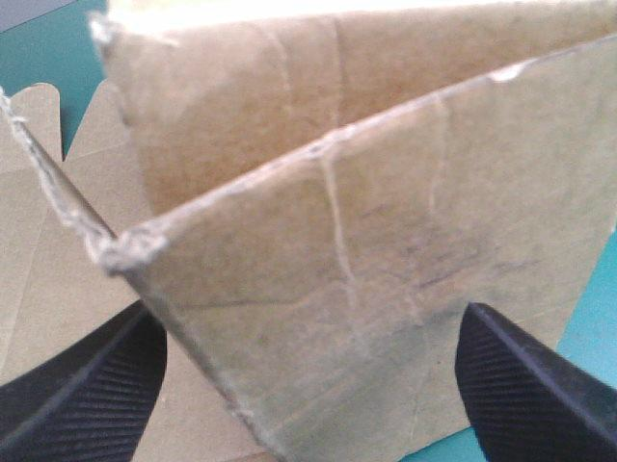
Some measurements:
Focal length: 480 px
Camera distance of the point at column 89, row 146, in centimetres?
40.1
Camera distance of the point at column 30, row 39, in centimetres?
55.3
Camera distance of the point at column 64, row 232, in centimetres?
34.4
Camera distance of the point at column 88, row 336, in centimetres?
9.6
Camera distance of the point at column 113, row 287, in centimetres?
30.3
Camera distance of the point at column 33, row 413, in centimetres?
7.0
